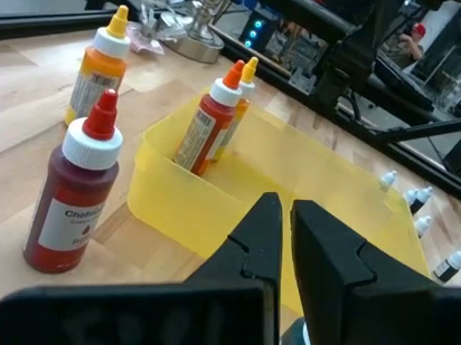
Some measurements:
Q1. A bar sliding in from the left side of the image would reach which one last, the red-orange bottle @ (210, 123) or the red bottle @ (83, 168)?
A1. the red-orange bottle

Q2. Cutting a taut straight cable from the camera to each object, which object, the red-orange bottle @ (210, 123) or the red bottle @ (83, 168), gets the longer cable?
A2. the red-orange bottle

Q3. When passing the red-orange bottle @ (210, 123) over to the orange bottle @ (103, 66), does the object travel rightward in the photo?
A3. no

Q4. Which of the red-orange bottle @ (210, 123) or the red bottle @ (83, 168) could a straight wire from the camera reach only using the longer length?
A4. the red-orange bottle

